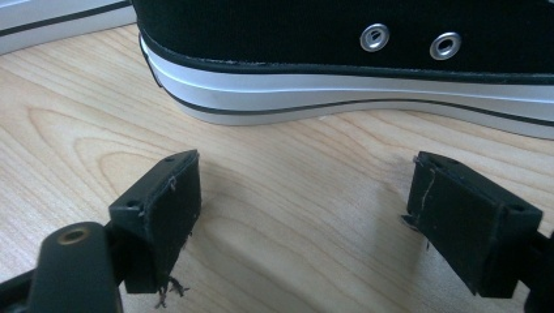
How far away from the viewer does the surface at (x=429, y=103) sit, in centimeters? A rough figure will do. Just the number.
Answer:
11
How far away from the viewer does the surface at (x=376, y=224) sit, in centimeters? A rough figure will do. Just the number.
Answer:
10
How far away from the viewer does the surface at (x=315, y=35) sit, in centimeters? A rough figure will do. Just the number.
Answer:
9
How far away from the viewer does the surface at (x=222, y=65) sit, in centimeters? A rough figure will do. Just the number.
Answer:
10
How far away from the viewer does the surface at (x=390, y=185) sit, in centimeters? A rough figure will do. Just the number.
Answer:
11
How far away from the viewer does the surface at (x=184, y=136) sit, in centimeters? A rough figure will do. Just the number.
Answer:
12
